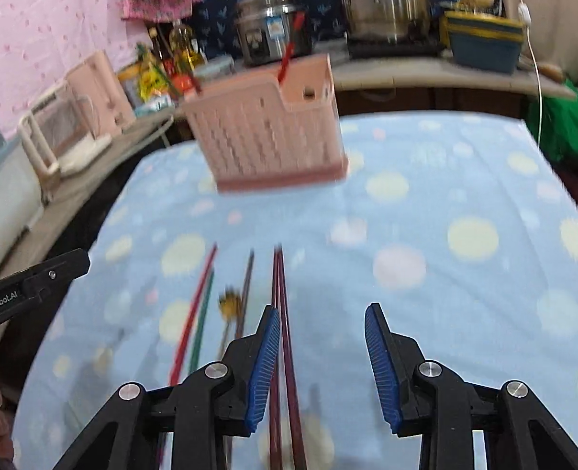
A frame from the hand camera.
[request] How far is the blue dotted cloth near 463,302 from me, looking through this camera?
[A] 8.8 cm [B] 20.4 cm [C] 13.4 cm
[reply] B
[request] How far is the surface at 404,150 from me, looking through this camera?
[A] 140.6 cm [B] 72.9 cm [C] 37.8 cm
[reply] C
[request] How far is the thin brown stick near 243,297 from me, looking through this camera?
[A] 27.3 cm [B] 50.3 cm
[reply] A
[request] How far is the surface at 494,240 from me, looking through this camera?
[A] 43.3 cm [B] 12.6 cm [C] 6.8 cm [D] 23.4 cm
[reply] D
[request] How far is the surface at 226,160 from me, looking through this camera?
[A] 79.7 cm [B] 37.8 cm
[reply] B
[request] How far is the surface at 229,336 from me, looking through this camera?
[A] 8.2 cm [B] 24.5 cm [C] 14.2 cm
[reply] B
